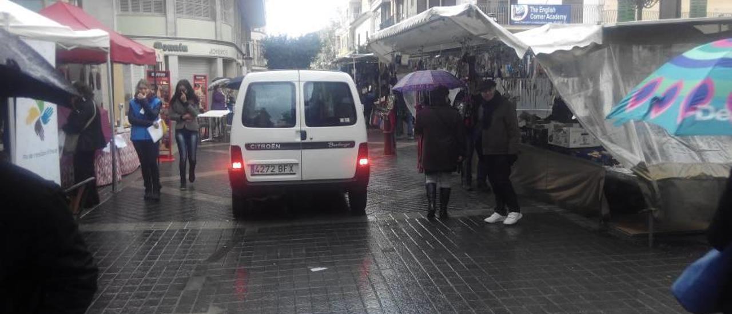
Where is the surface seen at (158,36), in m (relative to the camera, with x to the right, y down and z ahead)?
(-8.71, -5.04, 25.81)

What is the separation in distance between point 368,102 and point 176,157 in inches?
322

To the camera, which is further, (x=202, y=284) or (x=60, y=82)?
(x=202, y=284)

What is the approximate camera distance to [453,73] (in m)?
11.7

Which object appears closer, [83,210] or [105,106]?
[83,210]

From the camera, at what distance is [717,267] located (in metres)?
2.29

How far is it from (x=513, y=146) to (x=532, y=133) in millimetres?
2043

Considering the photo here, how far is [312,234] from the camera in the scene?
23.1 feet

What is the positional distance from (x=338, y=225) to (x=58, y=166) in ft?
11.7

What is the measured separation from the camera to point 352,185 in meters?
7.64

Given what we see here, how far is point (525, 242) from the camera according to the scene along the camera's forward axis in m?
6.59

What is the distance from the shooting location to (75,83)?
8.60m

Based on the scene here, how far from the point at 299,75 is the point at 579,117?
3441 mm

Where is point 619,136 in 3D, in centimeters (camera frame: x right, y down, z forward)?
(295, -24, 718)

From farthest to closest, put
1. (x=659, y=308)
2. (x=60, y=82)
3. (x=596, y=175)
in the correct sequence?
(x=596, y=175) > (x=659, y=308) > (x=60, y=82)

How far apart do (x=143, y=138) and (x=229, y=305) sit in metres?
4.83

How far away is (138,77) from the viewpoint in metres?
20.8

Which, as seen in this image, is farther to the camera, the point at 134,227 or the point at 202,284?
the point at 134,227

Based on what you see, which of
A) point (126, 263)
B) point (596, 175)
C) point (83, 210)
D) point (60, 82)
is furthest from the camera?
point (83, 210)

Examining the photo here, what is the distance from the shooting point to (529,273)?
18.1ft

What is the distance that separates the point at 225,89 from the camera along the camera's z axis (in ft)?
81.8

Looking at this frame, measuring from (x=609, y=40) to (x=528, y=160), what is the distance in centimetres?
222

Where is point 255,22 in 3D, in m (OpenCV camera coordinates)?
(-8.54, -10.45, 47.78)
